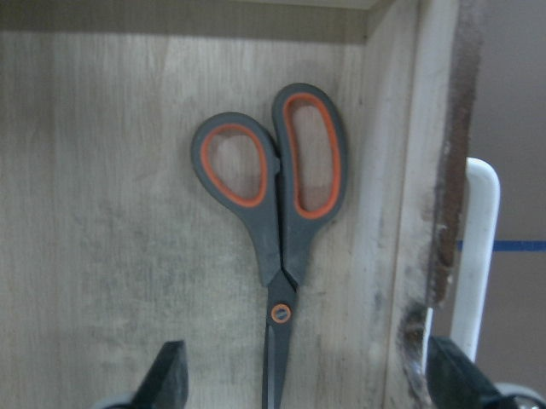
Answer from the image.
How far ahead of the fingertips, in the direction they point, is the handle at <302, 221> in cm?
5.0cm
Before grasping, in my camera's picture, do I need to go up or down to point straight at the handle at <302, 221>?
Up
